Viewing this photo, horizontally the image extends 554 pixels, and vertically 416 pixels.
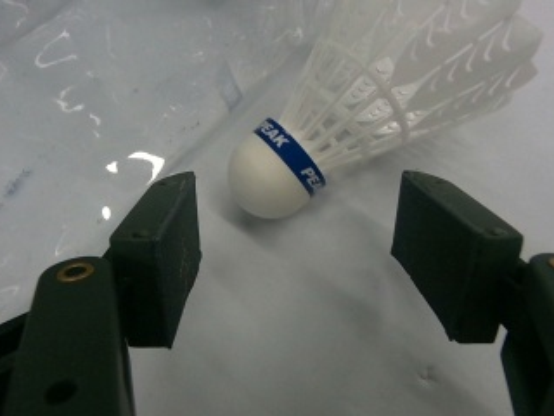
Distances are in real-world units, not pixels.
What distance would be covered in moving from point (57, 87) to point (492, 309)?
163 mm

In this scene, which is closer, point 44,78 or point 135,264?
point 135,264

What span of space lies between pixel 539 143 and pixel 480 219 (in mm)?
80

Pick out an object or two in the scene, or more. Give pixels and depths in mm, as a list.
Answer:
- white shuttlecock (277, 177): 103 mm

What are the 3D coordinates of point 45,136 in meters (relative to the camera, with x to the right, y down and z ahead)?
(-0.085, -0.026, 0.136)

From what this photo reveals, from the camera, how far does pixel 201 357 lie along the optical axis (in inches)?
3.97

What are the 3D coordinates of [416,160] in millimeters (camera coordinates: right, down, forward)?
(47, -16, 128)

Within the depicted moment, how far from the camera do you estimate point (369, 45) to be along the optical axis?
9.3cm

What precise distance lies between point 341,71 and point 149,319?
7.3cm

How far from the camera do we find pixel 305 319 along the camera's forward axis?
10.5 cm

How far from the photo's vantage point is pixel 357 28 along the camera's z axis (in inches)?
3.69

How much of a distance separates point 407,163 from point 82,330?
10.9cm

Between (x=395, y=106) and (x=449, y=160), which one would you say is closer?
(x=395, y=106)

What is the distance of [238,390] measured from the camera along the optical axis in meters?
0.097

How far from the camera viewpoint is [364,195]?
0.402 feet

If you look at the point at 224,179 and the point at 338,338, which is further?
the point at 224,179

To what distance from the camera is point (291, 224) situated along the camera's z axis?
0.388 feet

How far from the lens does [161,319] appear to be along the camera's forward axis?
0.070m
